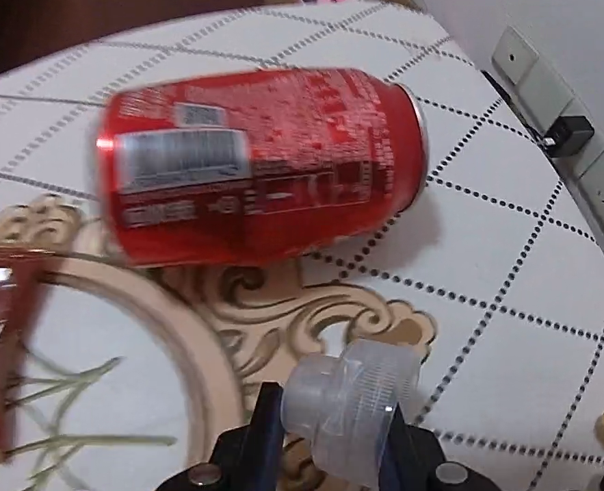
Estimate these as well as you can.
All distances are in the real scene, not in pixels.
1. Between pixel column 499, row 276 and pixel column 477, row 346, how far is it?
3.9 cm
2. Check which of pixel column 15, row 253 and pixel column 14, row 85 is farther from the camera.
pixel column 14, row 85
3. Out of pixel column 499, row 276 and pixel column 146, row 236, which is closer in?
pixel column 146, row 236
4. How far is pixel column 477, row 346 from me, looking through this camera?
16.7 cm
